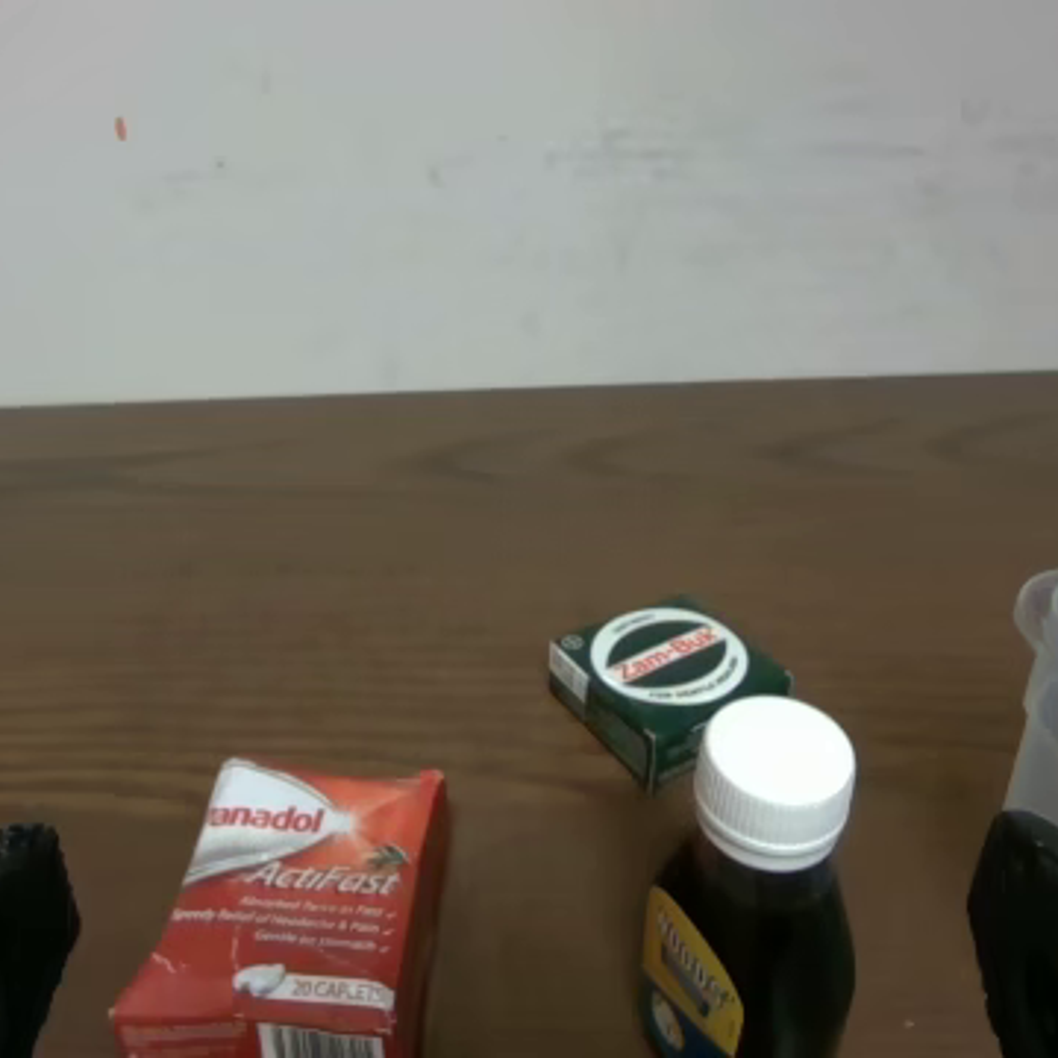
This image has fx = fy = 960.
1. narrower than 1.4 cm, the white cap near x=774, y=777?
No.
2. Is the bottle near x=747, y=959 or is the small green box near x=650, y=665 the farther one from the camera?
The small green box.
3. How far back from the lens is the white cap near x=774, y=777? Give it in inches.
7.1 in.
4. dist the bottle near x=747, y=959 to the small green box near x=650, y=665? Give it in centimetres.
15.2 cm.
